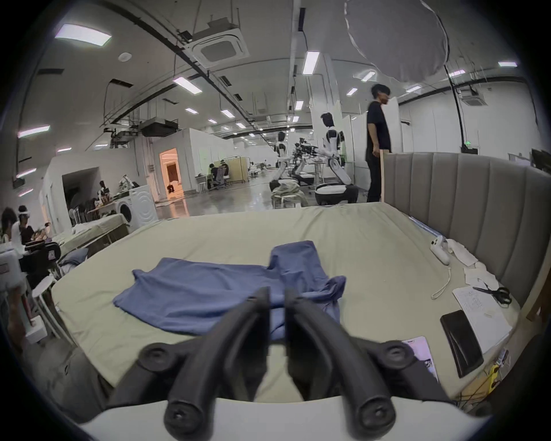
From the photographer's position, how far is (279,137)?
373.6 centimetres

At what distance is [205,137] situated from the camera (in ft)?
23.27

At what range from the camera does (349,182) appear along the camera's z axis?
8.077 ft

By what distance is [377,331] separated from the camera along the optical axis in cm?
22.6

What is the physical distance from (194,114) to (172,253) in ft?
30.47

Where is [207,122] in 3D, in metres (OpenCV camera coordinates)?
(-3.587, -5.164, 7.085)

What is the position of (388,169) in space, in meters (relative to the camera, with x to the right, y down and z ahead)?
(0.745, -0.336, 0.874)

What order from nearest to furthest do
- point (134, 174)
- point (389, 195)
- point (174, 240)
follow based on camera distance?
point (174, 240) → point (389, 195) → point (134, 174)

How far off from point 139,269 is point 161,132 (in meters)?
7.68

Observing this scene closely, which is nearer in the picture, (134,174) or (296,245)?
(296,245)

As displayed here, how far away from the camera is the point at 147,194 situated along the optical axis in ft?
7.71

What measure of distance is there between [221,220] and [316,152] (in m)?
1.83

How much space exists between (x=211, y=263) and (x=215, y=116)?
895.0 cm

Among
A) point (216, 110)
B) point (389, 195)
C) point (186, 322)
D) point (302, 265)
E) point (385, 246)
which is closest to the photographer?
point (186, 322)

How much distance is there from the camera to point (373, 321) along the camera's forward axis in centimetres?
25.1

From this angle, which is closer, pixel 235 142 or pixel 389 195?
pixel 389 195

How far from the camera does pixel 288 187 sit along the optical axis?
163.2 centimetres

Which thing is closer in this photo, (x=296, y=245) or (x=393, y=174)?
(x=296, y=245)

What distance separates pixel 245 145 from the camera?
756.2 cm

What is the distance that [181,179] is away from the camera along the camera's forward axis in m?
6.66

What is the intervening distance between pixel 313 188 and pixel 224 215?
3.80 m

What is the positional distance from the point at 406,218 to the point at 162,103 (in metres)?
9.43

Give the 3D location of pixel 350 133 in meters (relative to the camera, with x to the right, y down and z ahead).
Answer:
(1.999, -2.306, 3.644)
